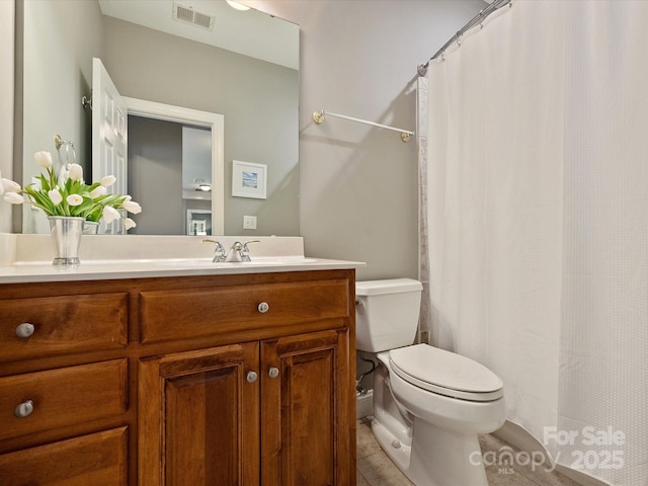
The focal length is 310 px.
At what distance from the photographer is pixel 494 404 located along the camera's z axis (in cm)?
105

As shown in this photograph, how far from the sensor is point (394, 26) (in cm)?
183

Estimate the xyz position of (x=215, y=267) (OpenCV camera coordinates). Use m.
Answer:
(-0.30, 0.07, 0.85)

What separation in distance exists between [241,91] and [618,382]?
1847 millimetres

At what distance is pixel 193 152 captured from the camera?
1.36 metres

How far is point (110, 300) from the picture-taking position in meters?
0.73

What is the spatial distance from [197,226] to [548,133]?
1.48 m

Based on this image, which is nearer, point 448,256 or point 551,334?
point 551,334

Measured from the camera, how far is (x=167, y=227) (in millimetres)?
1295

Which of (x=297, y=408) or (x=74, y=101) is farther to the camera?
(x=74, y=101)

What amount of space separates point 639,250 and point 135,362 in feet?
4.92

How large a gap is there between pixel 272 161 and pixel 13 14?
0.99 m

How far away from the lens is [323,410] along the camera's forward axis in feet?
3.31

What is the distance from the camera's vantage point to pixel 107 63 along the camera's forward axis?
1.20 metres

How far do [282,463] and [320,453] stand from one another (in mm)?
130

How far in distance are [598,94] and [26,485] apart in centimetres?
193

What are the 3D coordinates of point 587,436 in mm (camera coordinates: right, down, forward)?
(924, 679, 1071)

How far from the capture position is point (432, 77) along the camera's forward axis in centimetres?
175

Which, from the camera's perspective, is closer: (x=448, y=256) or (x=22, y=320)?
(x=22, y=320)

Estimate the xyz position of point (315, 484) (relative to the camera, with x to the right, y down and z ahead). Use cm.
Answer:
(-3, 78, 98)

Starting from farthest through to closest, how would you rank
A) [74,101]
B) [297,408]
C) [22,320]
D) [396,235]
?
[396,235] > [74,101] > [297,408] > [22,320]

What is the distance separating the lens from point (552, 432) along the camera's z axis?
1.16 m

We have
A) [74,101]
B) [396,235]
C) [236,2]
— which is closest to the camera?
[74,101]
